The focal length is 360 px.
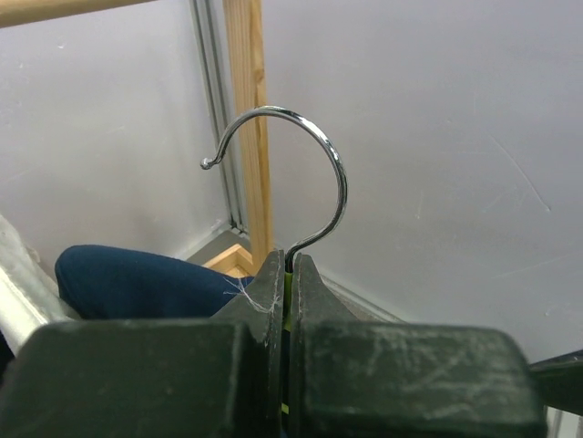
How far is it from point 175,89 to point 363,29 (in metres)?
0.358

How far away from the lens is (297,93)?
23.72 inches

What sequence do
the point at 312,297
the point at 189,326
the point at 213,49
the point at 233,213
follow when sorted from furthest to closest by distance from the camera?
the point at 233,213, the point at 213,49, the point at 312,297, the point at 189,326

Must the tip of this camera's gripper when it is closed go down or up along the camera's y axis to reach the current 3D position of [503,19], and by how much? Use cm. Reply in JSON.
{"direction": "up", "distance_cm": 23.3}

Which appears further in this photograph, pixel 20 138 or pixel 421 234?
pixel 421 234

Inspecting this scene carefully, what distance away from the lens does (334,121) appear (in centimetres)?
58.8

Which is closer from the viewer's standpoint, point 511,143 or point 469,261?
point 511,143

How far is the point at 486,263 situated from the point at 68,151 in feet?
2.209

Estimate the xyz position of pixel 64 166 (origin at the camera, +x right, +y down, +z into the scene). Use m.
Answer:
(-0.356, -0.085, 0.554)

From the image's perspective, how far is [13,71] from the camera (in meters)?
0.457

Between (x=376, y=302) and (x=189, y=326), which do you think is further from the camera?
(x=376, y=302)

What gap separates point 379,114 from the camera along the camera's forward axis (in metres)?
0.531

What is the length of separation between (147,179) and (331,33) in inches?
16.63

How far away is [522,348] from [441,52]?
0.496 meters

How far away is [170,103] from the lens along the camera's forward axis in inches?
25.92

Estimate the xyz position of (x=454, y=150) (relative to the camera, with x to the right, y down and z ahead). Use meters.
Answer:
(0.224, -0.097, 0.490)

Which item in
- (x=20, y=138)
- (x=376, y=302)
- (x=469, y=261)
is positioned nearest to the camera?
(x=20, y=138)

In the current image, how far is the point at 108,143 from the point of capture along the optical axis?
596 millimetres

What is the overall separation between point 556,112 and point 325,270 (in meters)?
0.534

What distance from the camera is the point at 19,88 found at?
1.540ft

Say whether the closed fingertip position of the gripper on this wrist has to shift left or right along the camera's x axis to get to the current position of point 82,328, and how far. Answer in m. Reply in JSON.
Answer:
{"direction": "left", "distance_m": 0.018}

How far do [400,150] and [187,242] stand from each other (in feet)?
1.763

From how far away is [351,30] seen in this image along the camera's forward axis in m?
0.489

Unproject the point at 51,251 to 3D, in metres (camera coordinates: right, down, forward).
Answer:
(-0.402, 0.051, 0.592)

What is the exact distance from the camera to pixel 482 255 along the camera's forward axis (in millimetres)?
550

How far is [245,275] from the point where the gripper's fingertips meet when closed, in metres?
0.640

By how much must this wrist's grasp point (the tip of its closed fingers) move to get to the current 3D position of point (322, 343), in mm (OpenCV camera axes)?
(6, -4, -112)
